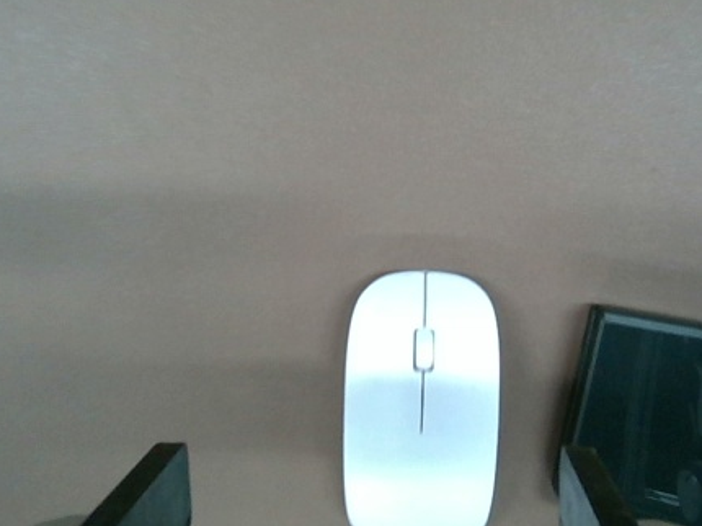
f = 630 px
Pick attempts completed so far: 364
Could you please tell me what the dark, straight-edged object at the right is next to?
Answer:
It is next to a white computer mouse.
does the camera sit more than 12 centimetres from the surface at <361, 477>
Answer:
yes
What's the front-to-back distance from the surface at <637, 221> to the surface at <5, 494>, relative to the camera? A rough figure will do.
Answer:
5 centimetres
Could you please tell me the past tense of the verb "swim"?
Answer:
Swam
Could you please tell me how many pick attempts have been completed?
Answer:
364 pick attempts
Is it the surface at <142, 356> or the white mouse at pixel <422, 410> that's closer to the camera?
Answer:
the white mouse at pixel <422, 410>
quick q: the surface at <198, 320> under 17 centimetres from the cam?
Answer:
no
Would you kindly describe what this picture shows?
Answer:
A white computer mouse lies on a plain brownish-grey surface beside a dark, glossy, straight-edged object, with the gripper's two dark fingers at the bottom edge.
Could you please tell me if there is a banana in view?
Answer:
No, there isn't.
